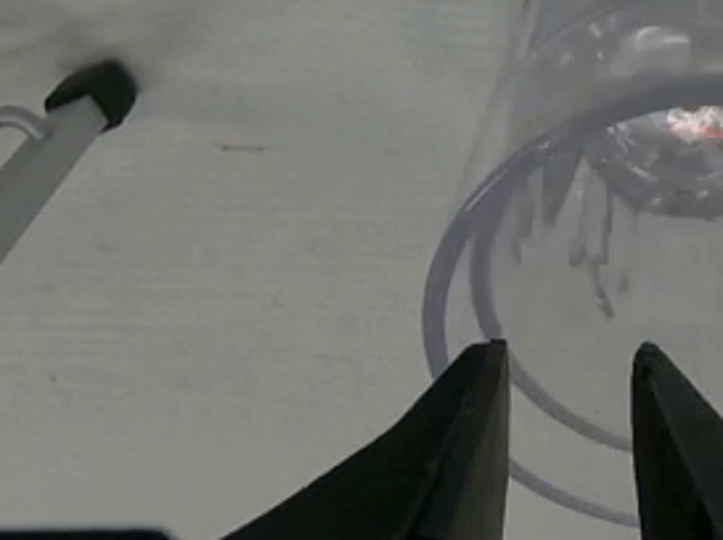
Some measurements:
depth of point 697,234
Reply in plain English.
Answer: 0.220 meters or so.
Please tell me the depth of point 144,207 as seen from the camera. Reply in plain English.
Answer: It's about 0.253 meters away.
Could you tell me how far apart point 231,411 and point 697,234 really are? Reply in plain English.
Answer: Estimated: 0.137 meters.
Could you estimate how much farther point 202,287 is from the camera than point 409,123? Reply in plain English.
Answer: Estimated 0.038 meters.
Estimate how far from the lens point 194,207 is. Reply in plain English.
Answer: It's about 0.251 meters away.
